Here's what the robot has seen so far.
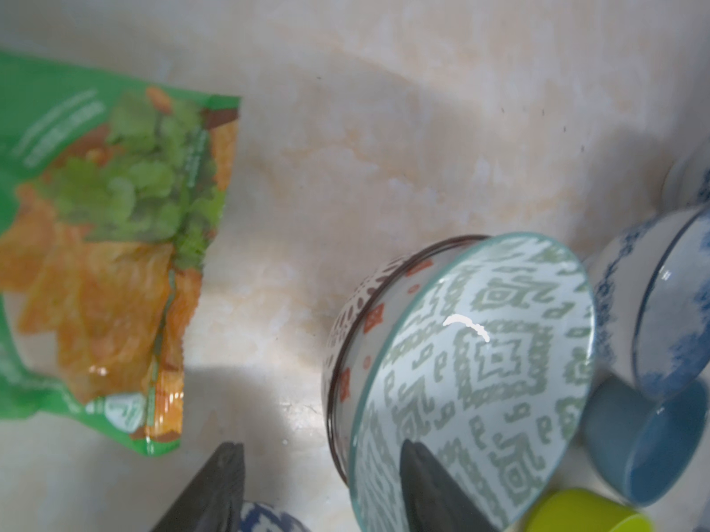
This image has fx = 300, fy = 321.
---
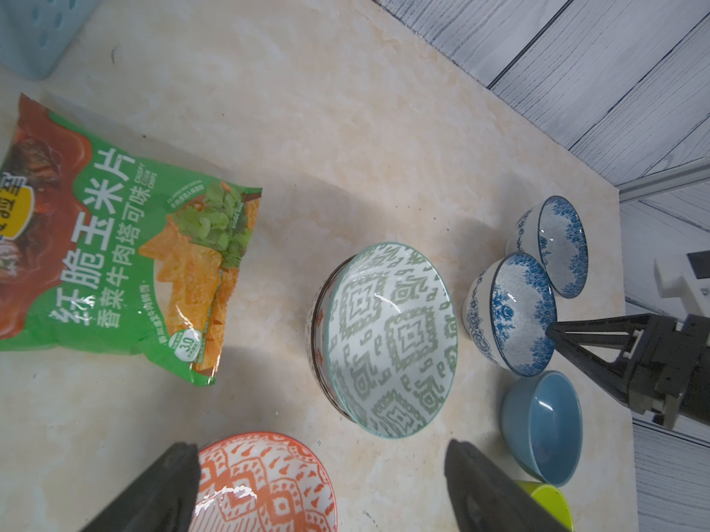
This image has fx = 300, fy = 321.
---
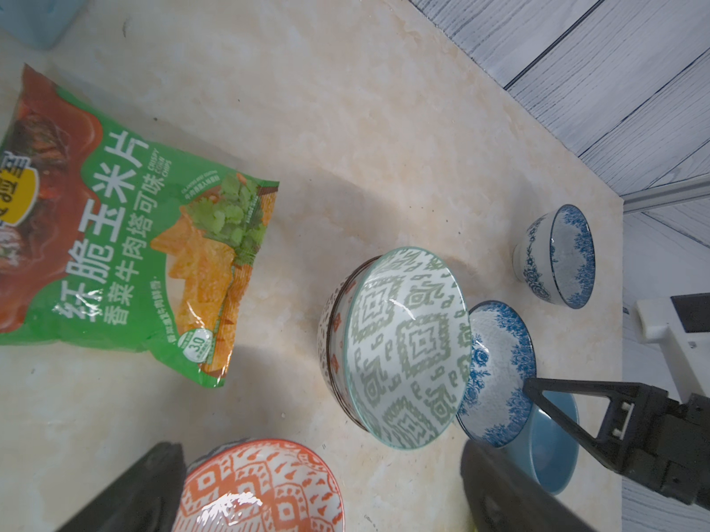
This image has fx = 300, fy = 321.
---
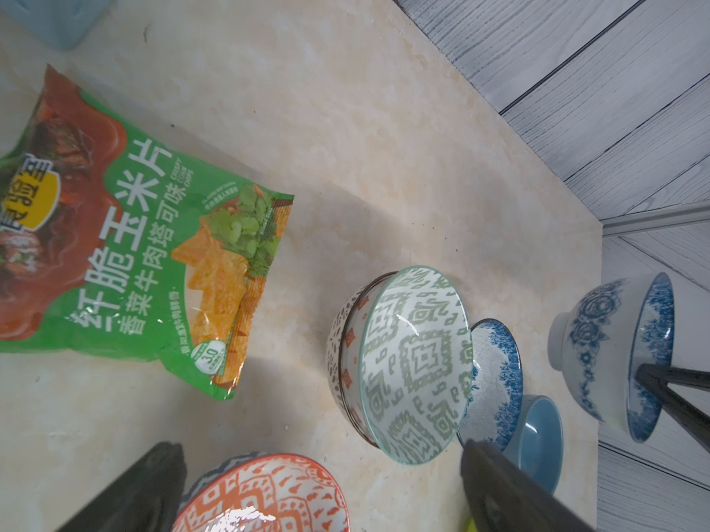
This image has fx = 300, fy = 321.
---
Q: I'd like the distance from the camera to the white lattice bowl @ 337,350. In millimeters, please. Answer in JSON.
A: {"value_mm": 183}
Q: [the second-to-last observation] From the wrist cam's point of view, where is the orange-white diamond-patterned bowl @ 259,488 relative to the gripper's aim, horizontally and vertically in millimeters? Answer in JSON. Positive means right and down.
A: {"right_mm": -36, "down_mm": 123}
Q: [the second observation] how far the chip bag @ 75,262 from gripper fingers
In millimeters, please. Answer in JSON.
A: {"value_mm": 142}
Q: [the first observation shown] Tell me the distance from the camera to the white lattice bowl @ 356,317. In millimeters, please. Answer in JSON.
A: {"value_mm": 101}
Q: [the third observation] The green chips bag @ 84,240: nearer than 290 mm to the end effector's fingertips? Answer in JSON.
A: {"value": true}
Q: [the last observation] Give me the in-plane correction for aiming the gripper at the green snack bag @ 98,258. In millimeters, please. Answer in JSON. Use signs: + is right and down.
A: {"right_mm": -96, "down_mm": -35}
